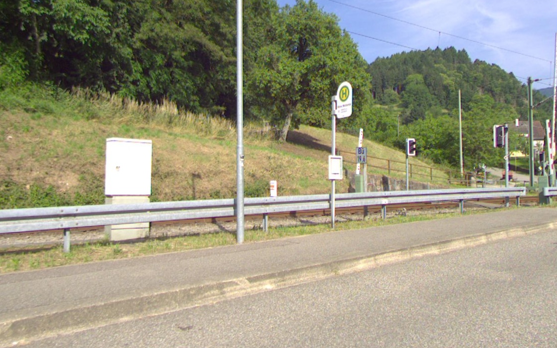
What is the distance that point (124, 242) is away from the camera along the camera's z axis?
27.4ft

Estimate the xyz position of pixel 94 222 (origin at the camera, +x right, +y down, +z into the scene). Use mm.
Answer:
(-2780, 705, 7387)

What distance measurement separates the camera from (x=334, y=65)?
93.1 ft

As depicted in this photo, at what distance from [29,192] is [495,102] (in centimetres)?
7541

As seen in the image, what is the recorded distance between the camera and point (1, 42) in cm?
2236

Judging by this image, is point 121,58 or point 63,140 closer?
point 63,140

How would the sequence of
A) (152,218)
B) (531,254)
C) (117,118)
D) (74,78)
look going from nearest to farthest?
(152,218), (531,254), (117,118), (74,78)

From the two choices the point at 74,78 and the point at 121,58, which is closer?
the point at 121,58

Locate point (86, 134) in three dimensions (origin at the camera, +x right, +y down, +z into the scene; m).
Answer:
(-7.21, -1.42, 18.37)

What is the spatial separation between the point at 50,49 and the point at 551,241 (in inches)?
969

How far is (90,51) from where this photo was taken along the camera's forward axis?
79.6 feet

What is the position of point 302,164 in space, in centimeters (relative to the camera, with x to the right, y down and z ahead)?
(114, -42, 2421)

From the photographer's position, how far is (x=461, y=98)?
45.2 meters

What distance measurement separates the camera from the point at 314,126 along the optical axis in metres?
53.2

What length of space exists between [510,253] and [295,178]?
558 inches

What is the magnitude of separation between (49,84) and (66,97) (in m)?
1.09

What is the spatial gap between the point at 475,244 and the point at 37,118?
51.4 feet

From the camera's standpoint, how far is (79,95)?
24466mm

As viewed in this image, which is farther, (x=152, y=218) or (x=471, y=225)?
(x=471, y=225)

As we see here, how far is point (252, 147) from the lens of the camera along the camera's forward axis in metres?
23.8

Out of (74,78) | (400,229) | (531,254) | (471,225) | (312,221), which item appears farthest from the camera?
(74,78)

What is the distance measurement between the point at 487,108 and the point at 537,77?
46.3 metres

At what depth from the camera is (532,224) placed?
1222cm
